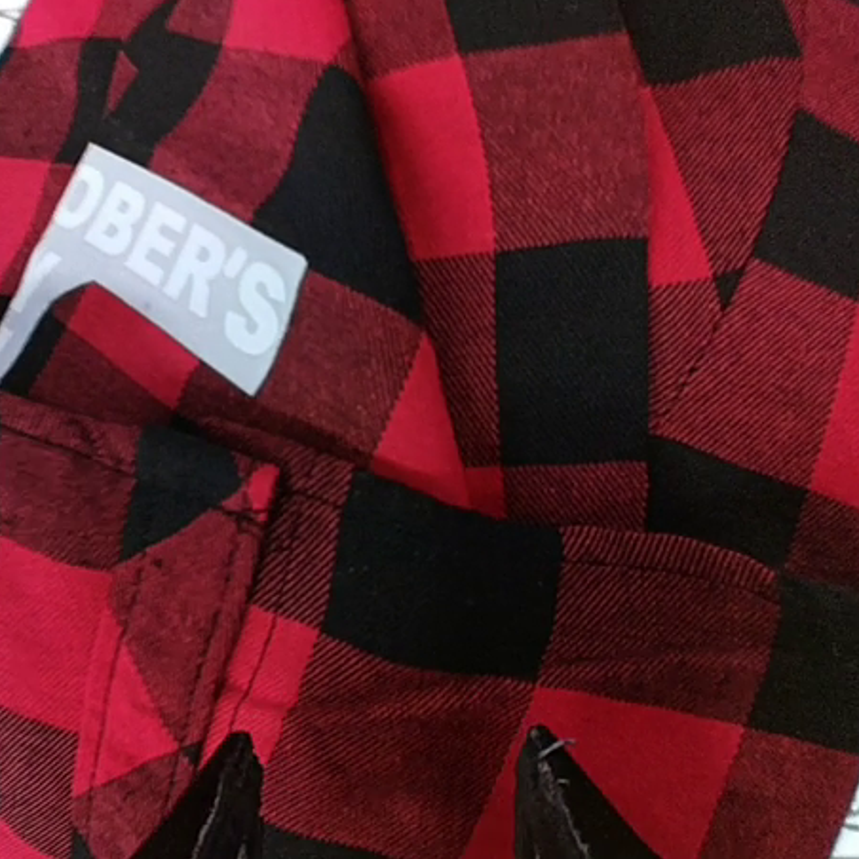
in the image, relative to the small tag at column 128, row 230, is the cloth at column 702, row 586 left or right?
right
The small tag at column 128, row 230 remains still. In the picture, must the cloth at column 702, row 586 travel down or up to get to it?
up
